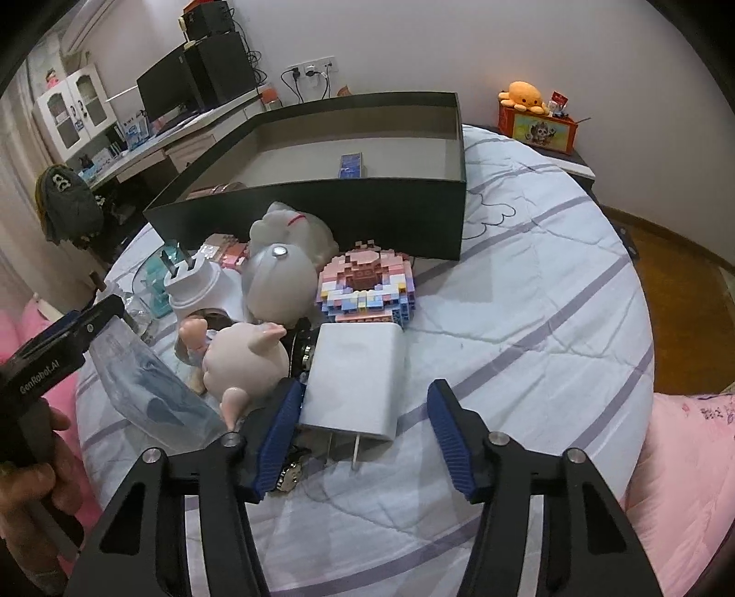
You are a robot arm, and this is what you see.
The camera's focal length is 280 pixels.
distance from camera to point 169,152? 35.0 inches
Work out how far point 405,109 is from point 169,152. 47.1 inches
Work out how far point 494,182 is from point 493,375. 7.0 inches
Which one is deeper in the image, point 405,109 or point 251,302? point 405,109
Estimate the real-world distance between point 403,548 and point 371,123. 15.7 inches
